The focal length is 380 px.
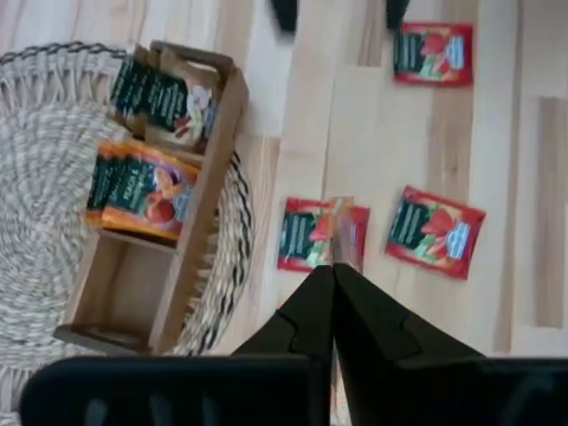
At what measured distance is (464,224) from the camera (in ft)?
1.09

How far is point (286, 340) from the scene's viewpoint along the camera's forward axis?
64 millimetres

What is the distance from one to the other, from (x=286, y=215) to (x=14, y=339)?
269mm

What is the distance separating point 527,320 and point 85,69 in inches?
18.68

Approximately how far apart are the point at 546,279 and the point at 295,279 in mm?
221

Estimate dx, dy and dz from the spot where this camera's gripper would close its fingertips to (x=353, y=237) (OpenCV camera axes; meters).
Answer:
(0.047, 0.002, 0.231)

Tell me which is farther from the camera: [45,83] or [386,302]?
[45,83]

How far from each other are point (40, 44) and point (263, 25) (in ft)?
0.75

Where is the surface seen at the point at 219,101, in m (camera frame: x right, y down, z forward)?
(-0.055, -0.095, 0.330)

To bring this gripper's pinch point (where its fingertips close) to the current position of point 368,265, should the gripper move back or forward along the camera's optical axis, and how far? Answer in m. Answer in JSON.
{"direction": "forward", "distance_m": 0.231}

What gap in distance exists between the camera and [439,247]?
1.088ft

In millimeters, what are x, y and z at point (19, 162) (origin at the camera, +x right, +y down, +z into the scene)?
(-253, -48, 375)

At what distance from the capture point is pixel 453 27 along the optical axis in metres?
0.36

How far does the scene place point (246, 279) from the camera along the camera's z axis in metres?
0.35

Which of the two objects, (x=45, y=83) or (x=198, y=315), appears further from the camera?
(x=45, y=83)

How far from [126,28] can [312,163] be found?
0.24 metres

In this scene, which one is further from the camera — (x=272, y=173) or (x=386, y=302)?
(x=272, y=173)

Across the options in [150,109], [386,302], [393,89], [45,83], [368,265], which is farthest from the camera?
[45,83]

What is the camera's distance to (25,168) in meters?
0.37

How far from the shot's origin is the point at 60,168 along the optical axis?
14.61 inches

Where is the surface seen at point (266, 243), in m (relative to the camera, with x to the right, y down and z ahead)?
(-0.015, 0.028, 0.350)

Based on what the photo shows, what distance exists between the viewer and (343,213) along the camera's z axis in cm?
34.5

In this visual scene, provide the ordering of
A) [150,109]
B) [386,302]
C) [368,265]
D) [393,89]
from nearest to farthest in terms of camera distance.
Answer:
1. [386,302]
2. [150,109]
3. [368,265]
4. [393,89]

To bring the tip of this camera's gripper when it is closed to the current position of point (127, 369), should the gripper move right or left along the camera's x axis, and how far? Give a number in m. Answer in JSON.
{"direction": "left", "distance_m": 0.029}

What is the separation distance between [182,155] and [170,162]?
0.01 metres

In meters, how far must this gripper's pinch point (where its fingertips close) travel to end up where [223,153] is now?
0.24

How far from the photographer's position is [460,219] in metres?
0.33
